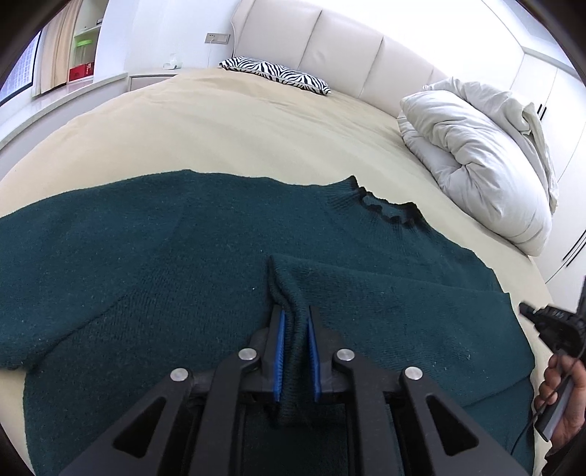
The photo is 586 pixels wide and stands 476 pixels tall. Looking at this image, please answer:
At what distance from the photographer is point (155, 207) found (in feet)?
0.442

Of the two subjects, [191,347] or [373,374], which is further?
[191,347]

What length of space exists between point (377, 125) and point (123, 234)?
91.2cm

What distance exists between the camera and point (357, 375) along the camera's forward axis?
0.065 m

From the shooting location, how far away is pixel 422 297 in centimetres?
16.3

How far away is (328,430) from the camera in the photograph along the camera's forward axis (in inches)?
3.27

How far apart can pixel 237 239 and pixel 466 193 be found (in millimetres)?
519

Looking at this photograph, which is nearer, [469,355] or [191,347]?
[191,347]

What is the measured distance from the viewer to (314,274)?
0.139m

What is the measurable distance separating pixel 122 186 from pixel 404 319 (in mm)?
232

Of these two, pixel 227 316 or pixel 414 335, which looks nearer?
pixel 227 316

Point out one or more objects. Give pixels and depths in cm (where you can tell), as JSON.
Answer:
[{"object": "dark green knitted sweater", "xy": [154, 256], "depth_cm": 11.1}, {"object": "bunched white duvet", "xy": [483, 154]}, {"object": "padded headboard", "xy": [352, 48]}, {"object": "zebra-striped pillow", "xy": [275, 73], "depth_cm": 85.8}]

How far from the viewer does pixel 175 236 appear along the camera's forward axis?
0.410ft

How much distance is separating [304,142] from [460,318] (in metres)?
0.302

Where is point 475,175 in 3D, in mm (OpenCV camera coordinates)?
(410, -170, 359)

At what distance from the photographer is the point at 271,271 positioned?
13.4 cm

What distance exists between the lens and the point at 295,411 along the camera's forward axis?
8.6 cm

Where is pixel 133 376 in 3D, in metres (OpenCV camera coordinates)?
(-0.071, 0.056, 0.070)
